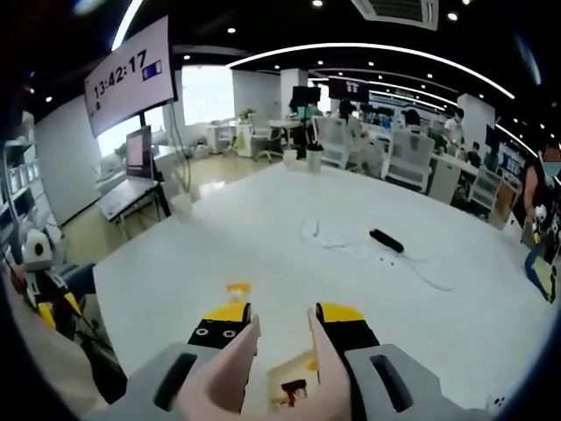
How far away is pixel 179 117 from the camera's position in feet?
11.82

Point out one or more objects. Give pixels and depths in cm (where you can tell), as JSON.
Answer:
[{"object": "wall screen", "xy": [131, 72]}, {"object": "snack", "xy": [237, 288], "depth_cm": 36.1}, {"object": "container", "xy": [294, 384]}, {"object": "bar", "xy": [386, 239], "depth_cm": 47.2}, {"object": "table", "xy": [263, 241], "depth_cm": 50.4}]

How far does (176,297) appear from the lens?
1.108ft

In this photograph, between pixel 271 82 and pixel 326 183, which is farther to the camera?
pixel 271 82

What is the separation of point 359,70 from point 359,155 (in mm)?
4354

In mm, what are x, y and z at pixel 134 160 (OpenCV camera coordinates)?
(-698, -265, 631)

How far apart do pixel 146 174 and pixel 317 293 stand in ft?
2.51

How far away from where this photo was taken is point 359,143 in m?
1.96

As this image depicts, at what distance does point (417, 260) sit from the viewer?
41.1 cm

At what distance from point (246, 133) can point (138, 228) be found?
278.0 centimetres

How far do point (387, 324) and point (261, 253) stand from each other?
13.46 inches

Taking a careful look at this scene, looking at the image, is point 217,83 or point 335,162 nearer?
point 335,162

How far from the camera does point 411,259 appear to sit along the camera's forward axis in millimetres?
417

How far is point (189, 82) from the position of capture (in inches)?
132.98

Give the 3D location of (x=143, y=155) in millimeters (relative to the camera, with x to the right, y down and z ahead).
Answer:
(-591, -260, 585)

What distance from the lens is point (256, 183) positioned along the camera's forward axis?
83.1 centimetres

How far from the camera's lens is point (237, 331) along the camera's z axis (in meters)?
0.07

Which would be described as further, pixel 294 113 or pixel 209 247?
pixel 294 113
